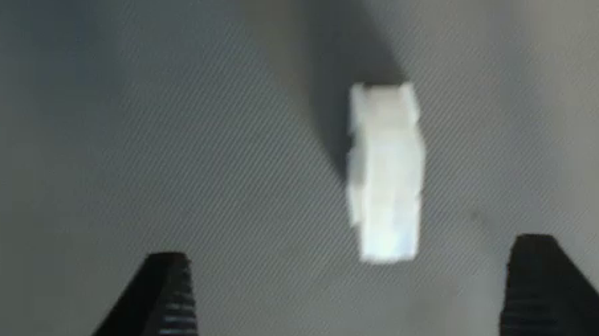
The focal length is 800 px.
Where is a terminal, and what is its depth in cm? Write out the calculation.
Pixel: (386, 175)
Edge pixels: (385, 85), (385, 263)
Span in the image = 263 - 85 = 178 px
Actual span: about 3.3 cm
Depth = focal length * actual span / span in the image = 800 * 3.3 / 178 = 14.8 cm
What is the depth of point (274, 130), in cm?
16.0
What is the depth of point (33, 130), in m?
0.16
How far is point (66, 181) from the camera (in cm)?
16.3
